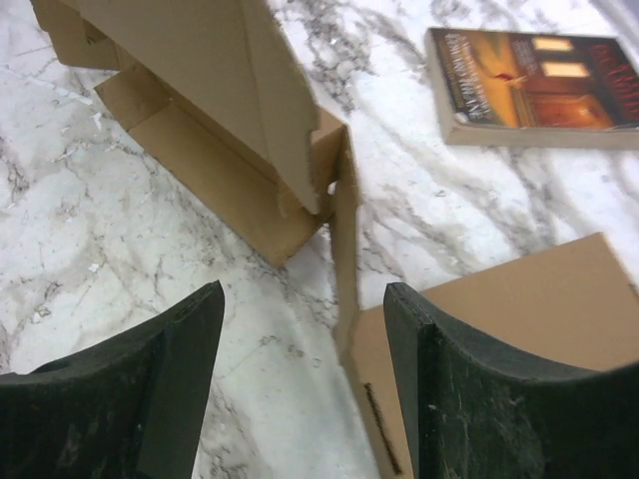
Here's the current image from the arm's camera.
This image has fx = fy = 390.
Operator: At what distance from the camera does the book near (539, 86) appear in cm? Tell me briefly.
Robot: Depth: 34.9 cm.
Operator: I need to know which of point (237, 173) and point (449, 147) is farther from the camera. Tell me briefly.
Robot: Point (449, 147) sits farther back.
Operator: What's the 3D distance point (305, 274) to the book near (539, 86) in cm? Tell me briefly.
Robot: About 27.3 cm apart.
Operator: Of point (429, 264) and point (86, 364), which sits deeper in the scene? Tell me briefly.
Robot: Point (429, 264) sits farther back.
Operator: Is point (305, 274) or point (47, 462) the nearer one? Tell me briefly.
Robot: The closer one is point (47, 462).
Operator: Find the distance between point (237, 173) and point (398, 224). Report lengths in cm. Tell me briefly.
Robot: Around 12.7 cm, point to point.
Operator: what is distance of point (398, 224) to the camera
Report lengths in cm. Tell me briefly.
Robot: That's 30.4 cm.
